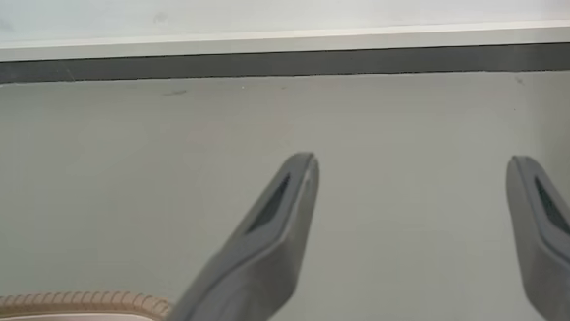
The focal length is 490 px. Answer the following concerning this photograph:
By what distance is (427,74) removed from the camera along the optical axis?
0.612 m

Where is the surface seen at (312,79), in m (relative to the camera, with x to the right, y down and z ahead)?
(0.036, -0.112, 0.673)

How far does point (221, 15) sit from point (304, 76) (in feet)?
0.424

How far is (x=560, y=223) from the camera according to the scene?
0.080 metres

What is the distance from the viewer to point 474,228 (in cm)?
43.9

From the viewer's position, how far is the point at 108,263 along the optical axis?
55.2 cm

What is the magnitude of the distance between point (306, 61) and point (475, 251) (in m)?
0.350

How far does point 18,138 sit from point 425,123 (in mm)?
555

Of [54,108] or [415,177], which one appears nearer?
[415,177]

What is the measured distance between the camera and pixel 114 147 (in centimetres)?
68.7

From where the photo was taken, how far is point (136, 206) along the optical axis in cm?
60.0

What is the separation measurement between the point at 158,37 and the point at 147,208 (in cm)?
24.5

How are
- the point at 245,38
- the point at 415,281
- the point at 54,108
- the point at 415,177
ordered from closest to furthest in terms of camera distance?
the point at 415,281
the point at 415,177
the point at 245,38
the point at 54,108

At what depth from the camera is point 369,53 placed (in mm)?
612

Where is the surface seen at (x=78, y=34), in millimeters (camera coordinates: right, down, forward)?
(-280, -175, 751)

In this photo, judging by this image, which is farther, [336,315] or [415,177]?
[415,177]

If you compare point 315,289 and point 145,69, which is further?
point 145,69

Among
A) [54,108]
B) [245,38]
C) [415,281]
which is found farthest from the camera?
[54,108]

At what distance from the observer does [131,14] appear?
0.692m

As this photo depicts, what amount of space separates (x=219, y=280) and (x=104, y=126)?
68.4cm

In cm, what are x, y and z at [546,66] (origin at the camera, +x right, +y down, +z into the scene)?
(31.9, -11.7, 53.7)

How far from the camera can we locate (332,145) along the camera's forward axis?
0.576 metres

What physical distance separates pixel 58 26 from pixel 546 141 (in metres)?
0.666
